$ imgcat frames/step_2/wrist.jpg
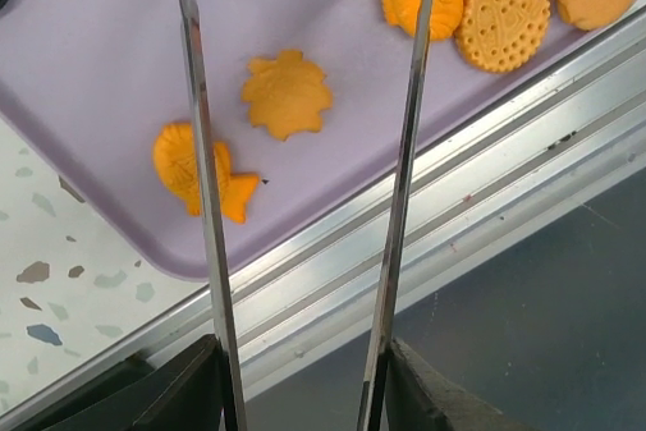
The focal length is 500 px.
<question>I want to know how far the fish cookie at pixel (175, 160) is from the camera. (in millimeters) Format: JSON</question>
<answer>{"result_mm": 246}</answer>
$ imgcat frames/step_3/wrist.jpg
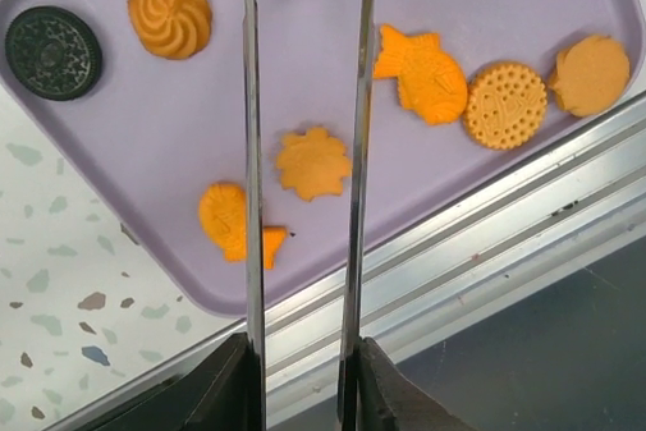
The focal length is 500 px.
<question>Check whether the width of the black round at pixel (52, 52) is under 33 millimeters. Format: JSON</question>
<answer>{"result": false}</answer>
